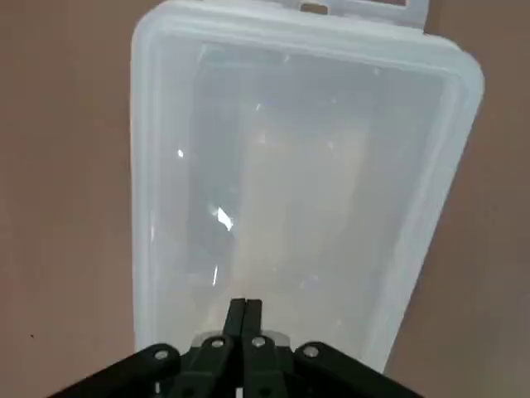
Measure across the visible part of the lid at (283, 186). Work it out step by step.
True size ≈ 24.6 cm
Opposite edges: (132, 186), (450, 186)
Size in the image = 450 - 132 = 318 px
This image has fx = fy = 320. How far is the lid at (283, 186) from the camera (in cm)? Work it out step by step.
Distance from the camera = focal length × true size / size in the image = 320 × 24.6 / 318 = 24.8 cm
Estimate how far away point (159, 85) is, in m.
0.220
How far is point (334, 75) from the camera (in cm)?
23.3
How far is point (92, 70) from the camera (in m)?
0.256
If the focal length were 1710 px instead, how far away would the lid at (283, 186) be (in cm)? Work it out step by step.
Distance from the camera = focal length × true size / size in the image = 1710 × 24.6 / 318 = 132.3 cm
